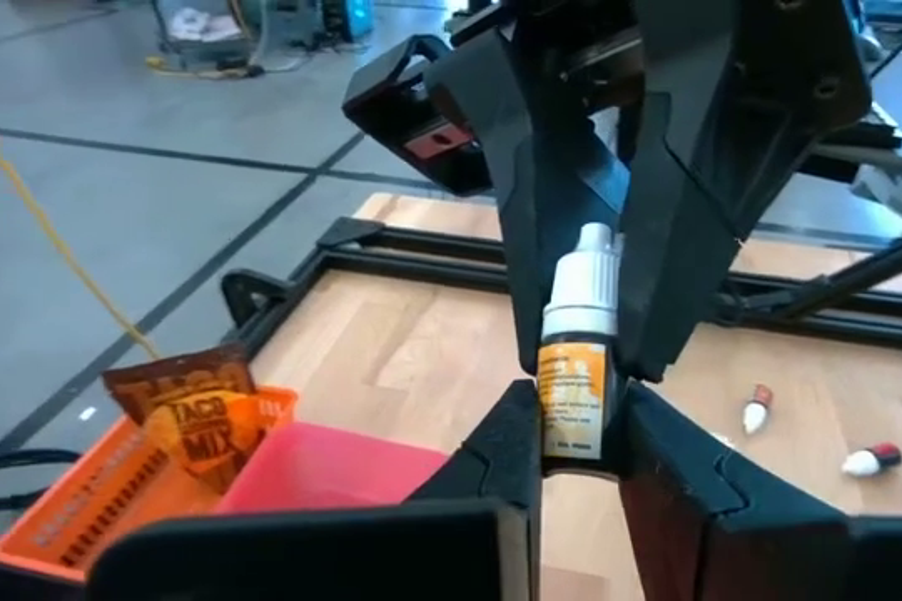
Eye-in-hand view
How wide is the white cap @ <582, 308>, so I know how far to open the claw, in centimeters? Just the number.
1.2
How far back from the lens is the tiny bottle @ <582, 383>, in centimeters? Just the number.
9.5
